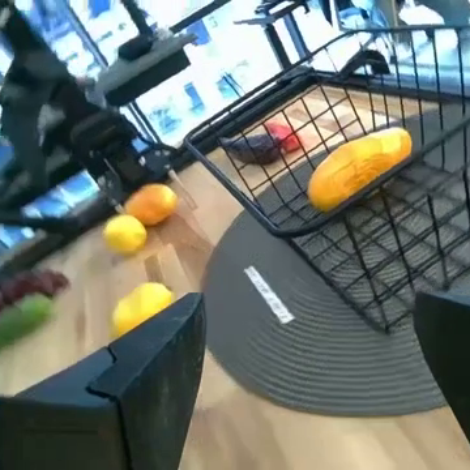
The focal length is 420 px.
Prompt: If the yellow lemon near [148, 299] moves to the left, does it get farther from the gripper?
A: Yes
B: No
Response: A

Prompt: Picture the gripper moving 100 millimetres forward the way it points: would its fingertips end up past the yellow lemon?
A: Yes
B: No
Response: B

